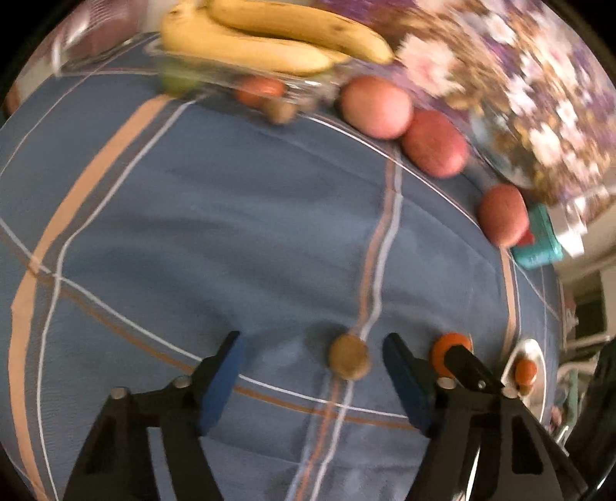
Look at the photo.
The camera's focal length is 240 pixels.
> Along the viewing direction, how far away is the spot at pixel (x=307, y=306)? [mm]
Estimated at 137 millimetres.
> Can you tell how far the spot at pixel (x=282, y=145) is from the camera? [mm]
Estimated at 164 millimetres.
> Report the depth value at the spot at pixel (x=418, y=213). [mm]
190 millimetres from the camera.
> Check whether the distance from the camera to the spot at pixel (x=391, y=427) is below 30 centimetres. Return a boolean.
true
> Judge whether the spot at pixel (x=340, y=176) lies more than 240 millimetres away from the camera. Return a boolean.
false
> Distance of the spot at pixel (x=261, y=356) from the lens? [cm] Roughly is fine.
Approximately 12 centimetres.
